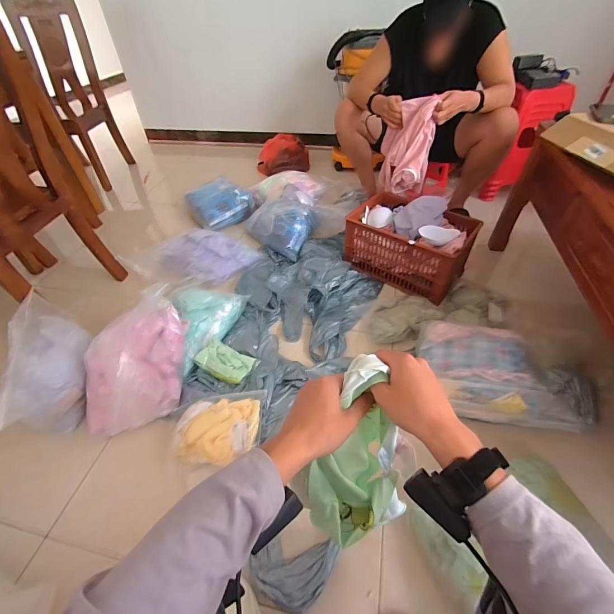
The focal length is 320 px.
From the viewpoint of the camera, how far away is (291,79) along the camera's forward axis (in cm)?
240.4

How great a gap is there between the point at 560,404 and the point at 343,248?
977 millimetres

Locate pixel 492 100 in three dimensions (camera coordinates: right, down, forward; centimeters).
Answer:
(74.7, -83.1, 130.8)

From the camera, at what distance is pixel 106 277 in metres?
1.408

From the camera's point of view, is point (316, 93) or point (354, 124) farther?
point (316, 93)

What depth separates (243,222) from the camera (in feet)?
5.766

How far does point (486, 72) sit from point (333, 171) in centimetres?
106.0

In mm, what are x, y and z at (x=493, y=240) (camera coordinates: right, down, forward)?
(890, -319, 1548)

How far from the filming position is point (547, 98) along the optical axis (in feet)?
5.234

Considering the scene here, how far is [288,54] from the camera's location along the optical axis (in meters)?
2.293

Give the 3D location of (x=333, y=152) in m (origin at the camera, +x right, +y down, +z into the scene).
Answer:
(0.180, -1.043, 2.197)

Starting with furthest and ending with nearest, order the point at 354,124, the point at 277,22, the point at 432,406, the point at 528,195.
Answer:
the point at 277,22 > the point at 354,124 > the point at 528,195 > the point at 432,406

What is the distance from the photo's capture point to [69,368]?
0.921 metres

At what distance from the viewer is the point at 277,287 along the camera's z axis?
1377mm

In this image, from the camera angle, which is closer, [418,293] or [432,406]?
[432,406]

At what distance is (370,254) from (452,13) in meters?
0.895

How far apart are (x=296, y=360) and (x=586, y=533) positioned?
0.793 metres

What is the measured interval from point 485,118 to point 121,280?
1.707 metres

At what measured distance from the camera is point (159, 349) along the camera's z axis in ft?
3.206

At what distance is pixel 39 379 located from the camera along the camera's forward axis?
2.845ft

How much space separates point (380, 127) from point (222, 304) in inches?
44.79

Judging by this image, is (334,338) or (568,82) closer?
(334,338)

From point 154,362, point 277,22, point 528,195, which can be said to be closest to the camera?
point 154,362
